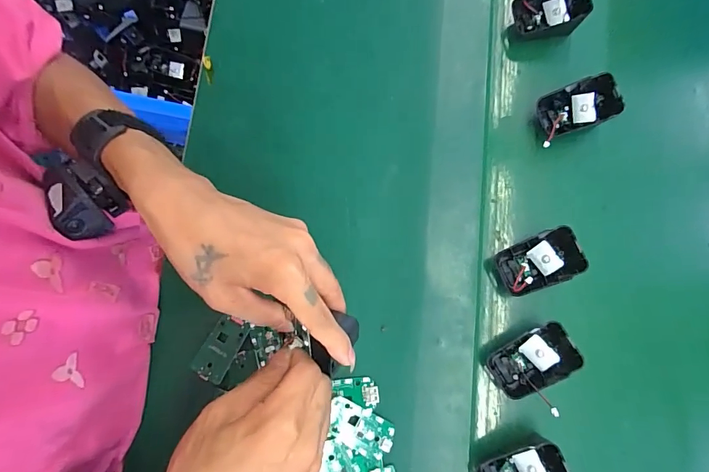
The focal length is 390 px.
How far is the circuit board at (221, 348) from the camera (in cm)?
34.9
